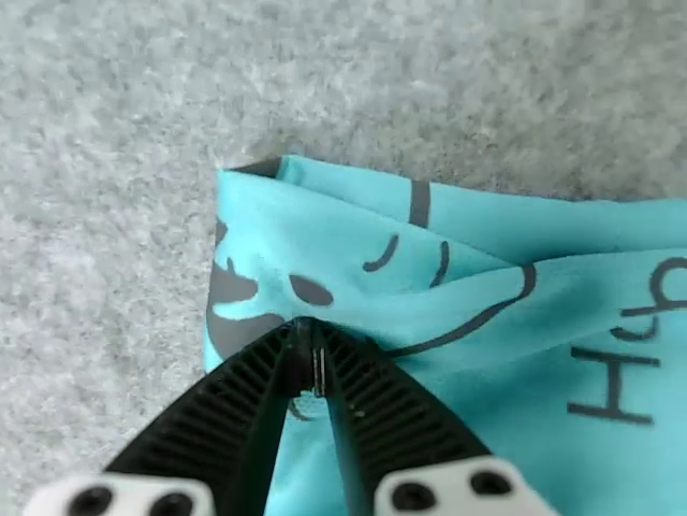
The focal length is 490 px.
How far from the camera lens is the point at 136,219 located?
0.121 metres

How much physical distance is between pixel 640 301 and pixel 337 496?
91mm

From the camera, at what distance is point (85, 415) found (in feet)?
0.471

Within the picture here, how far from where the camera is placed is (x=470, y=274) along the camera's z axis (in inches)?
4.53

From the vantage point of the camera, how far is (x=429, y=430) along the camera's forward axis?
0.090 metres

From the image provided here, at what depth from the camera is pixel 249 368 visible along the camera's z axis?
108 mm

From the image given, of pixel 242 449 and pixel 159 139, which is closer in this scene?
pixel 242 449

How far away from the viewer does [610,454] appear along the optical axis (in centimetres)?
12.2

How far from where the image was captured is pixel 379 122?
11.2 cm

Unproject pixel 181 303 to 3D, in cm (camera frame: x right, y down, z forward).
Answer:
(-3.9, 1.3, 13.0)

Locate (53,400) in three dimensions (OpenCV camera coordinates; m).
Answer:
(-0.080, 0.042, 0.141)

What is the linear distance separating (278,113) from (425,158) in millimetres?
36

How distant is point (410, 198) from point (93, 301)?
86mm

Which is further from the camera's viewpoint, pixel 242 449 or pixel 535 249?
pixel 535 249

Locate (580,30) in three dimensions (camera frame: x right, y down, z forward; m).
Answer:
(0.053, -0.048, 0.105)

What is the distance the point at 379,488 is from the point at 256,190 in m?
0.066

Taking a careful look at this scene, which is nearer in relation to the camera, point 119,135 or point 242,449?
point 242,449

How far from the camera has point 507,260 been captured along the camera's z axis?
115mm

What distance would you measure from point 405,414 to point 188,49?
0.289 ft

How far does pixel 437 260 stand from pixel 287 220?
0.036 metres

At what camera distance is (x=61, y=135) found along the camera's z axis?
0.113m
